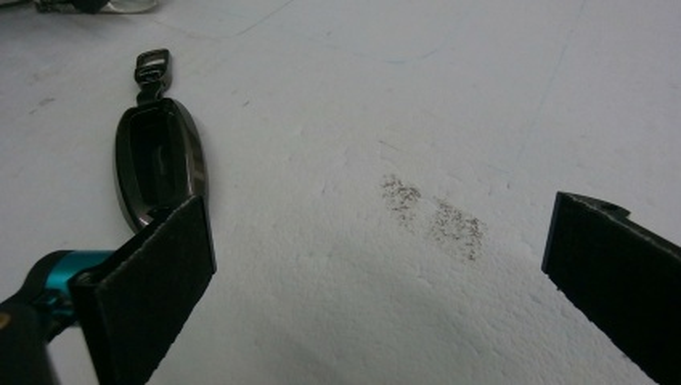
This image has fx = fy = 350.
In the actual world, pixel (174, 193) is how far from pixel (294, 270)? approx. 62 millimeters
In the actual world, pixel (493, 246) is how far from the hollow shell at (159, 161)? approx. 153 millimeters
In the actual world, pixel (471, 180) is how far from pixel (368, 101)? approx. 75 millimeters
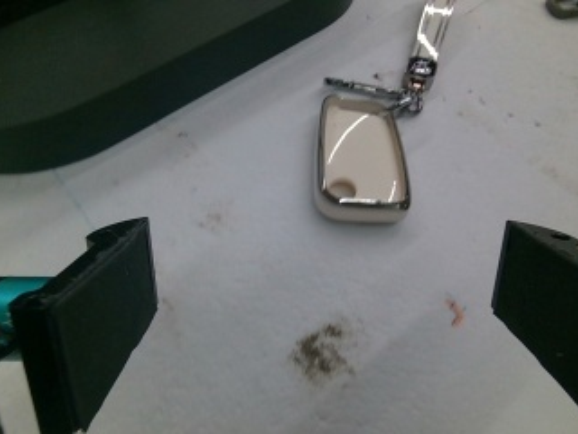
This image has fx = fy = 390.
In the actual world, the key fob at (360, 160) is how far from pixel (47, 257)? approx. 145 millimeters
In the actual world, pixel (58, 42) is how far from pixel (531, 116)? approx. 280 millimeters
In the actual world, pixel (492, 263) is how far from pixel (42, 369)? approx. 166 millimeters
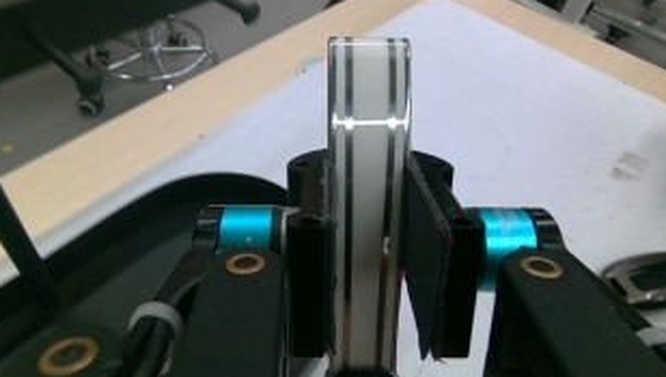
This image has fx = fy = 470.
In the actual world, the slim white fob at (367, 222) is how far from pixel (408, 246)? approx. 9 millimeters
In the actual world, pixel (151, 29) is how far from pixel (274, 85)? approx. 953 millimeters
In the actual world, pixel (522, 59) is how far from pixel (423, 134)? approx. 199 millimeters
